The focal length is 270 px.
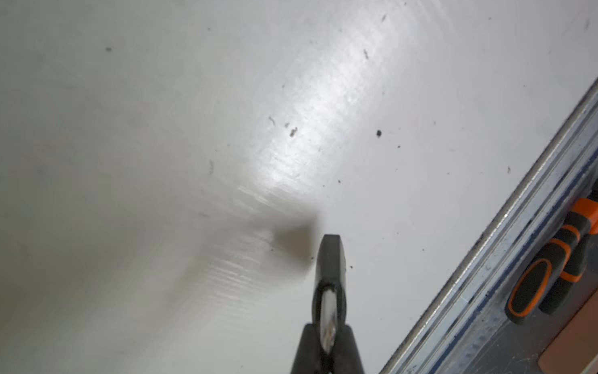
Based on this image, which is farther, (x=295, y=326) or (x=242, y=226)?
(x=295, y=326)

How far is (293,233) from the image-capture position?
0.410 ft

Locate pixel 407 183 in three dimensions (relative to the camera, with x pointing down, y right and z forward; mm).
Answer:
(-2, 59, 139)

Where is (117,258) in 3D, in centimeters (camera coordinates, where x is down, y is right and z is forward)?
(2.4, -6.3, 10.2)

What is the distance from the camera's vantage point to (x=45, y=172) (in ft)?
0.281

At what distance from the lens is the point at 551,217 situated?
0.209 metres

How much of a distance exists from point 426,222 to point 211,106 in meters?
0.133

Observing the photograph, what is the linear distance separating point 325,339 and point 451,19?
0.129m

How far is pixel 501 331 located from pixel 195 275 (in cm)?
32.3

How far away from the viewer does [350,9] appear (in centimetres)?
9.5

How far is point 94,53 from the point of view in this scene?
0.258 ft

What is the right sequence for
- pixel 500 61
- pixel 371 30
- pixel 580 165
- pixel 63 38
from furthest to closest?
pixel 580 165, pixel 500 61, pixel 371 30, pixel 63 38

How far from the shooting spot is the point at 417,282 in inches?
7.08

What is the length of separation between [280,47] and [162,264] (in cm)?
8.6

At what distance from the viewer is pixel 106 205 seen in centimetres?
9.4

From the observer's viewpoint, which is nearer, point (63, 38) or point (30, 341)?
point (63, 38)

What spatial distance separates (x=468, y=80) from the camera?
0.126 m

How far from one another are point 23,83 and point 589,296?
62.2 centimetres

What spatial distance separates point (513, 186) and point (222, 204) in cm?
19.8

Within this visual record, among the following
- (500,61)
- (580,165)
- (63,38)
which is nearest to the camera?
(63,38)

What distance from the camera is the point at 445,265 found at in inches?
7.30

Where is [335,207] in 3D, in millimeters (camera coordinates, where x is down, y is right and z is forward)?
(9, 18, 128)
